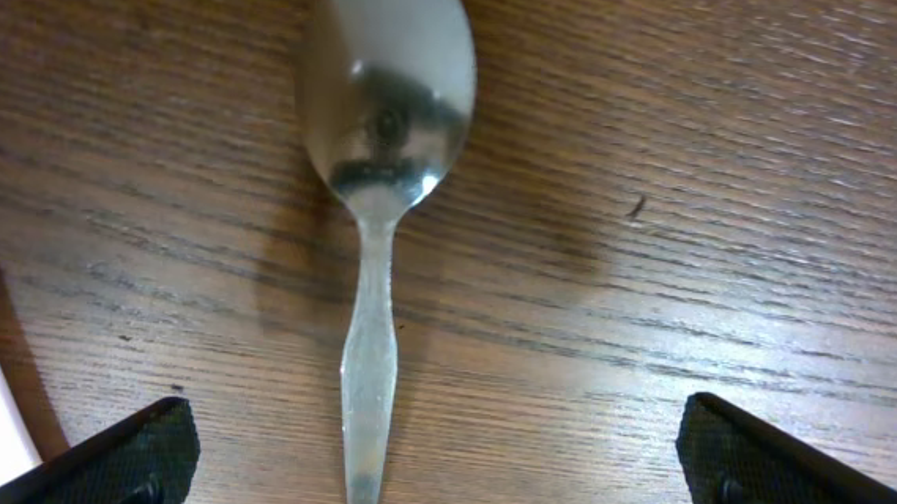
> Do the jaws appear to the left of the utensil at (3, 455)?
nope
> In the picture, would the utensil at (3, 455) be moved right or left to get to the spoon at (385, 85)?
right
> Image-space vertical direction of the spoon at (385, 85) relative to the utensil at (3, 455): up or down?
up
